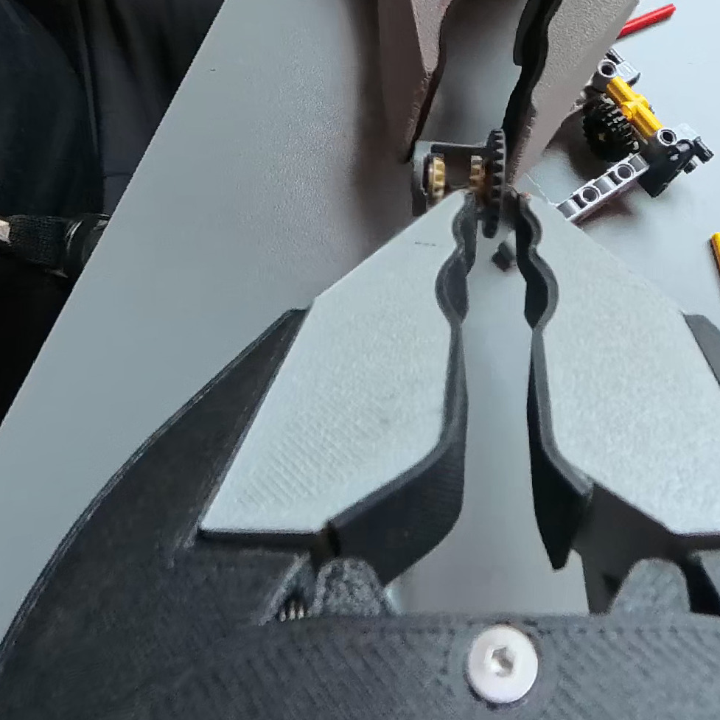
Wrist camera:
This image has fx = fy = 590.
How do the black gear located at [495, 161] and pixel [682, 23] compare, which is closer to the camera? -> The black gear located at [495, 161].
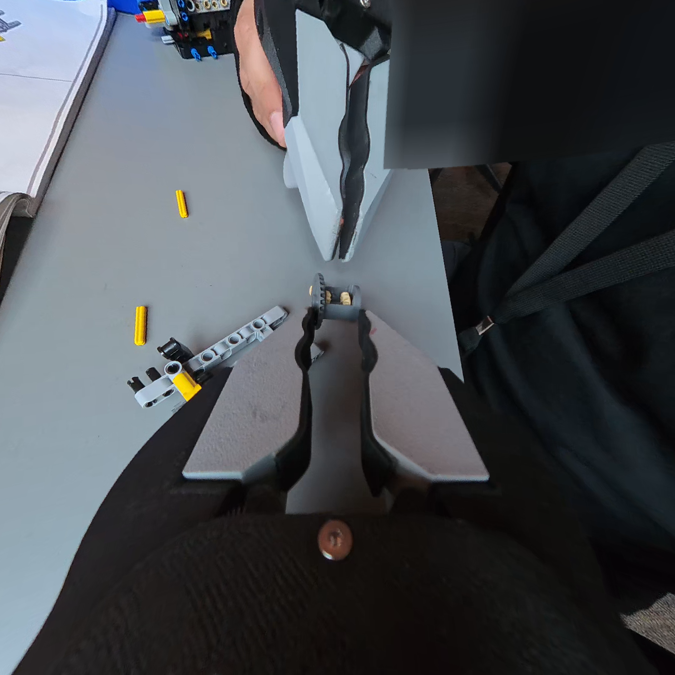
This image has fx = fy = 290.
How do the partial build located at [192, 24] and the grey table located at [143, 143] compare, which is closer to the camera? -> The grey table.
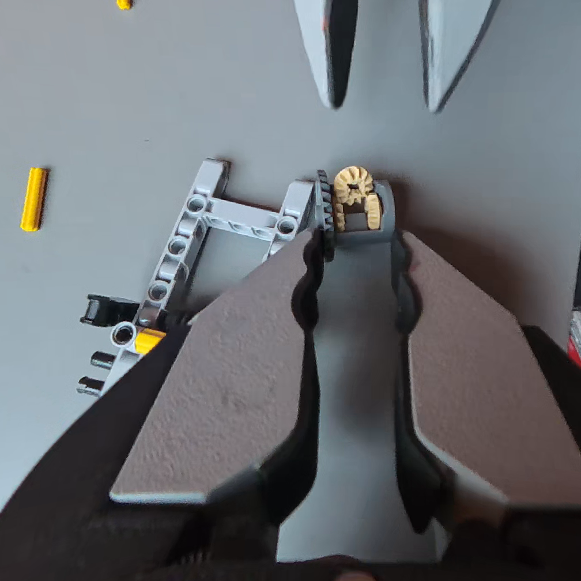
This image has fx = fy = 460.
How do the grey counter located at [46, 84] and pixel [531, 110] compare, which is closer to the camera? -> Pixel [531, 110].
